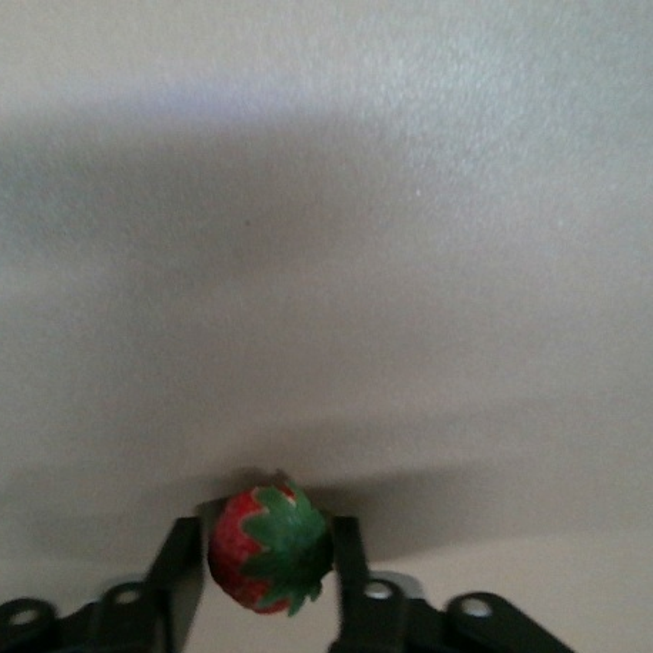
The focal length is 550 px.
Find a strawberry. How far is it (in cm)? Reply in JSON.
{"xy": [265, 549], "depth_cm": 13.6}
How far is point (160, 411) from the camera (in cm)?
14.4
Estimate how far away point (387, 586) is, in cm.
11.7
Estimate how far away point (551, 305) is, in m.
0.135
